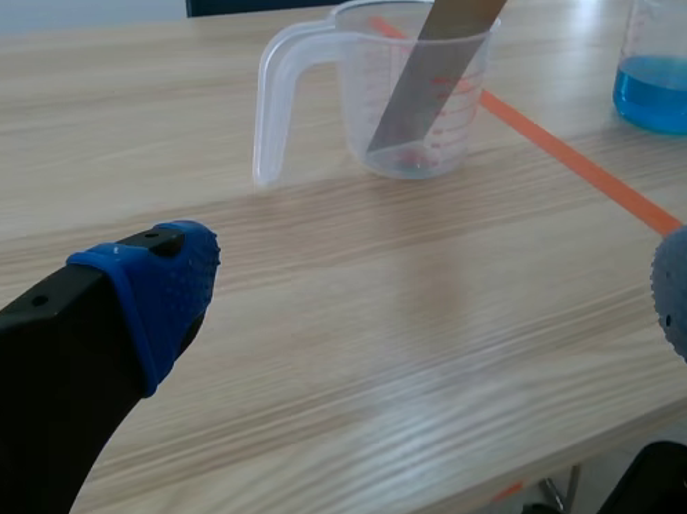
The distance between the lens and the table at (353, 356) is 9 in.
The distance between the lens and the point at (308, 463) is 7 in.
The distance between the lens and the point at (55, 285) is 3 in.
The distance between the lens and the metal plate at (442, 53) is 10 in.
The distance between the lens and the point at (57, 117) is 16 in.
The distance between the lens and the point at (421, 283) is 10 in.
